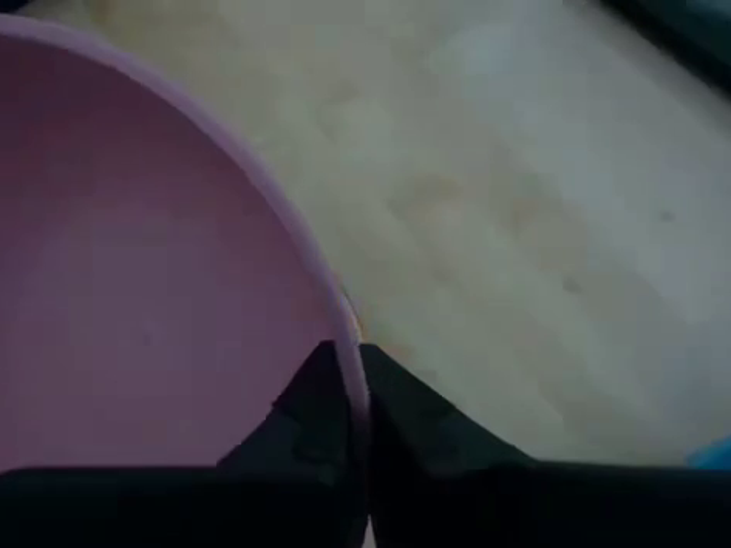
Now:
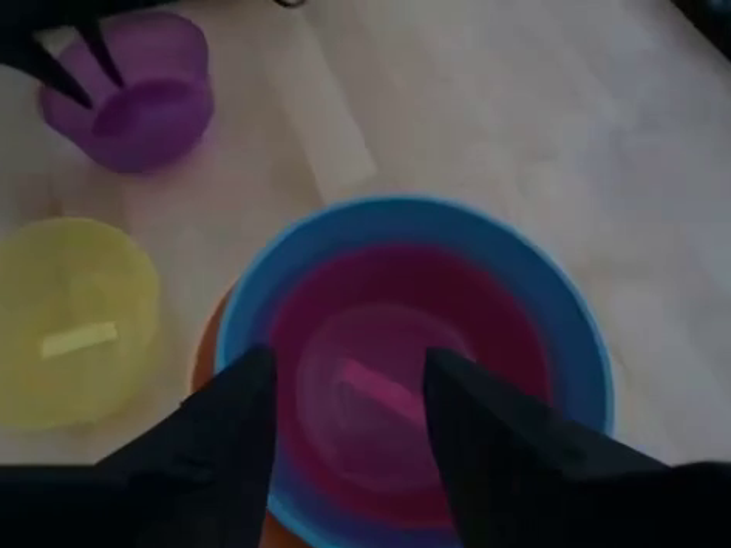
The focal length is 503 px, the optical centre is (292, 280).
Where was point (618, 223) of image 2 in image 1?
[437, 141]
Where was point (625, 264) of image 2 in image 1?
[447, 182]
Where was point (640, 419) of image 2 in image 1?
[481, 333]
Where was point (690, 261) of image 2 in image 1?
[510, 160]
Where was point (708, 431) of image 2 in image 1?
[547, 327]
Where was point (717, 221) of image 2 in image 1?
[532, 112]
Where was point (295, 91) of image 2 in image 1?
hidden
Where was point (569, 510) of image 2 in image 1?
on the gripper
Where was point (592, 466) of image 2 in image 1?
on the gripper
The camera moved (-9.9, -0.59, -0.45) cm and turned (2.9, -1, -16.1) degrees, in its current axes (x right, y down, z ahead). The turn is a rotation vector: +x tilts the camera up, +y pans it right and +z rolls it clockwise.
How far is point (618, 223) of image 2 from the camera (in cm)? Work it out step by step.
Match in image 1: (437, 141)
Lens distortion: small
Without the rotation = (437, 141) rotated by (-2.9, 1, 16.1) degrees = (474, 213)
Parallax in x = 474 - 618 = -144 px
Pixels from centre = 474 - 292 = 182 px
Depth = (focal length * move right - pixels from centre * move ahead) / parallax = (503 * (-9.9) - 182 * (-0.45)) / (-144) = (-4979.7 - (-81.9)) / (-144) = -4897.8 / (-144) = 34.0 cm
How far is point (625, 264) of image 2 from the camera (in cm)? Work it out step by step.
Match in image 1: (447, 182)
Lens distortion: small
Without the rotation = (447, 182) rotated by (-2.9, 1, 16.1) degrees = (473, 255)
Parallax in x = 473 - 625 = -152 px
Pixels from centre = 473 - 292 = 181 px
Depth = (focal length * move right - pixels from centre * move ahead) / parallax = (503 * (-9.9) - 181 * (-0.45)) / (-152) = (-4979.7 - (-81.45)) / (-152) = -4898.25 / (-152) = 32.2 cm
